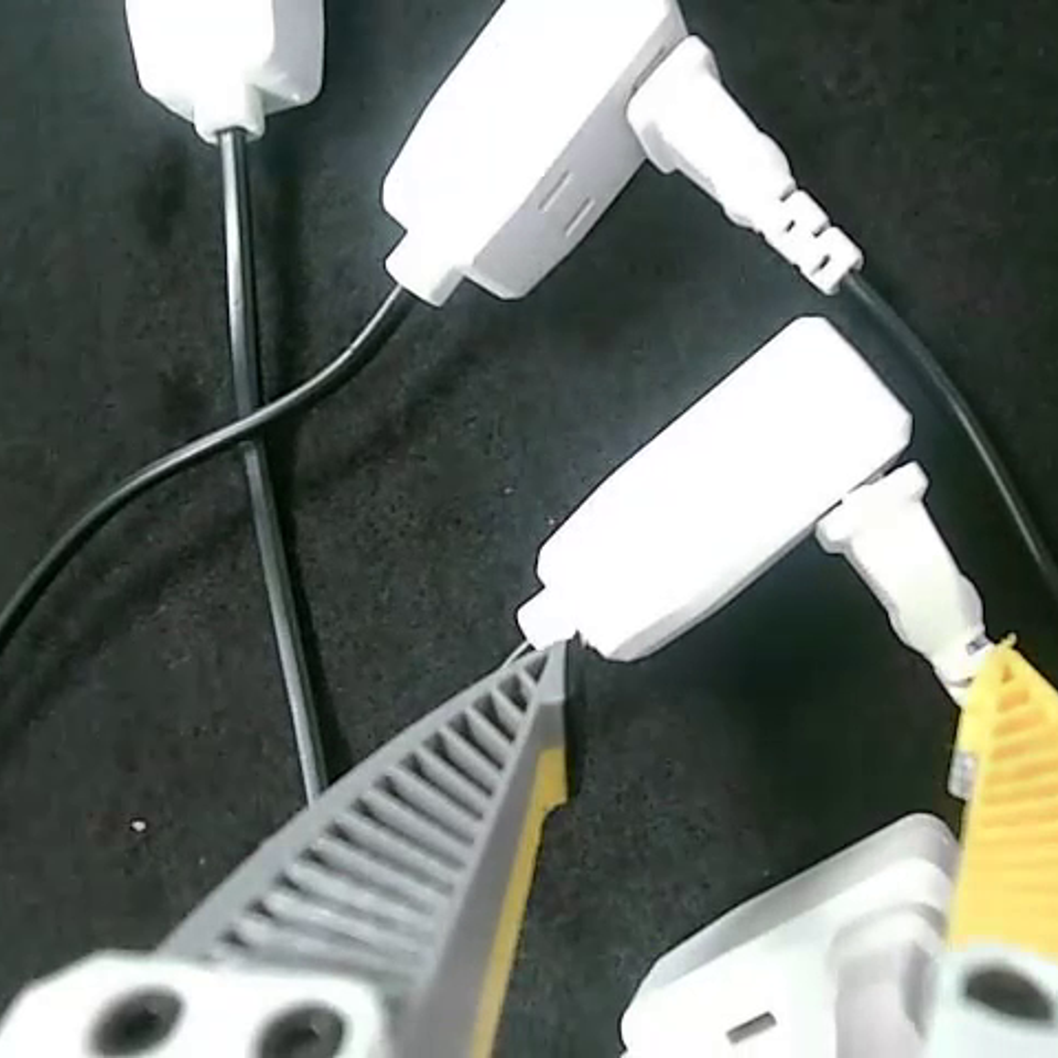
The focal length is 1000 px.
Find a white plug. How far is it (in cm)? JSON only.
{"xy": [219, 42], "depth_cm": 16.5}
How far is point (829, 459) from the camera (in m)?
0.12
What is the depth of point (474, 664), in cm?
15.9
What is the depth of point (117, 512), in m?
0.18
